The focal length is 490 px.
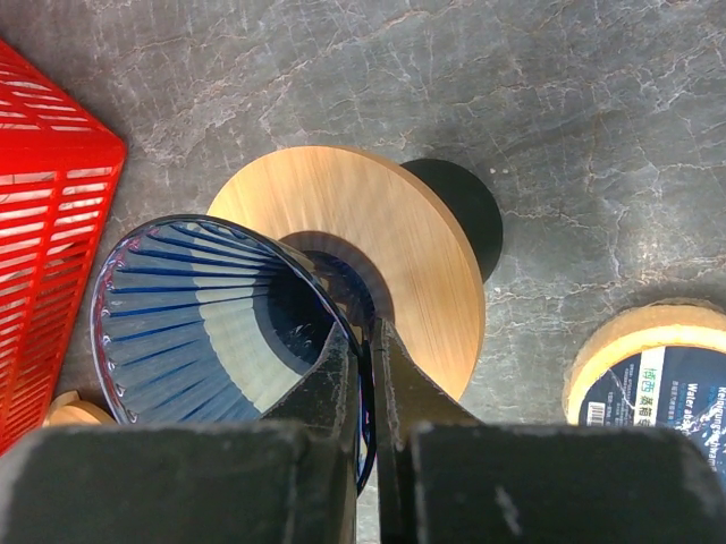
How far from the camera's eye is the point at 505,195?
0.283m

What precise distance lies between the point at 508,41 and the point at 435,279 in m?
0.169

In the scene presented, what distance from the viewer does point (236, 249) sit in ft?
0.556

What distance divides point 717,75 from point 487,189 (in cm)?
12.1

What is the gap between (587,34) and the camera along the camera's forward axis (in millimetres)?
244

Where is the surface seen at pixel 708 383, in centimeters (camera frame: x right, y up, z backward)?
(16.5, -5.3, -22.7)

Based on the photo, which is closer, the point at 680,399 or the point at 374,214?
the point at 374,214

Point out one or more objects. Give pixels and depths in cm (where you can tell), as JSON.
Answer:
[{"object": "blue ribbed glass dripper", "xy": [202, 323]}, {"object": "round wooden stand", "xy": [406, 249], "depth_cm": 16.5}]

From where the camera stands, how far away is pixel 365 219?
167mm

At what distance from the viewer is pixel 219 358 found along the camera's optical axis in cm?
18.3

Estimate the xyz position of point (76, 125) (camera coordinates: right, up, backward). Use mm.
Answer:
(-213, 109, -366)

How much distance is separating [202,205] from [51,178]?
101 mm

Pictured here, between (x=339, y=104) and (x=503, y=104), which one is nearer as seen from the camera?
(x=503, y=104)

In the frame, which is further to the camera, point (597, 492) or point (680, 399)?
point (680, 399)

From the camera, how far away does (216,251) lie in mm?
166

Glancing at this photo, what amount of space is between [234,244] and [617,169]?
204 millimetres

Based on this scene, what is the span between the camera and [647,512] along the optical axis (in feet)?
0.098

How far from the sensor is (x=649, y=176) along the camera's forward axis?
9.79 inches
